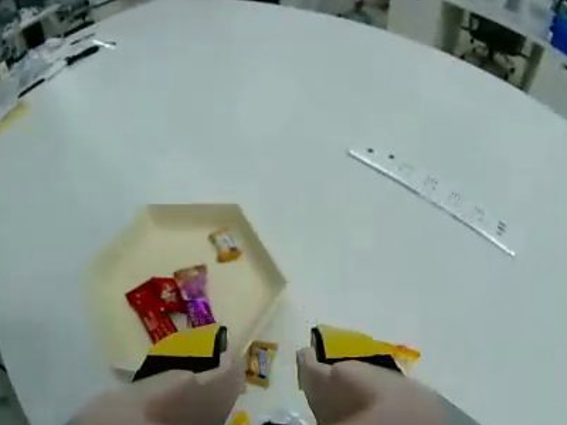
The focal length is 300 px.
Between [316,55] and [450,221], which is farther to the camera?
[316,55]

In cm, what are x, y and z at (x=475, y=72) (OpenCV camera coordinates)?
(53.6, -37.3, 63.8)

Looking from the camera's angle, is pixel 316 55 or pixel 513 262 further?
pixel 316 55

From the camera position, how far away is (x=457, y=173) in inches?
15.93

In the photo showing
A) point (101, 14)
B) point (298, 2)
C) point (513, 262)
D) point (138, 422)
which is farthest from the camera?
point (101, 14)

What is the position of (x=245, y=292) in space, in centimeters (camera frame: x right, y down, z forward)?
(-3.7, 8.2, 29.7)

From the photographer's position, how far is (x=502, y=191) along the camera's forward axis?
0.382 metres

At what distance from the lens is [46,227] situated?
1.148 feet

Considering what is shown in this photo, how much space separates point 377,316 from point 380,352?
214 mm

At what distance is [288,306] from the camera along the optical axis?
0.966 ft

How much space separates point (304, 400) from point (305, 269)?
0.138m

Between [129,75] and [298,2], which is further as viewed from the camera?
[298,2]

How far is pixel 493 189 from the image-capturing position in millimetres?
386

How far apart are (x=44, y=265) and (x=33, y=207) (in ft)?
0.446

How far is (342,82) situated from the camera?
56.4cm

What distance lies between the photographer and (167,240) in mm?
337

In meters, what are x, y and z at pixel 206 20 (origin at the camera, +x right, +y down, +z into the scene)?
(-0.270, -0.688, 0.893)

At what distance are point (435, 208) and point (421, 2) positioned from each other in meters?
2.013

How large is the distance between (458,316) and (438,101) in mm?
444

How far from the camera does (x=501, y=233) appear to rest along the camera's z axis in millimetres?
337

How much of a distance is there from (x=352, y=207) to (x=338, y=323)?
15.0 centimetres

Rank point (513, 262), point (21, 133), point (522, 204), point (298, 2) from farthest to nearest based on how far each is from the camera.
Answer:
point (298, 2), point (21, 133), point (522, 204), point (513, 262)

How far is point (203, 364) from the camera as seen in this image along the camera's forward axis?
0.260 ft
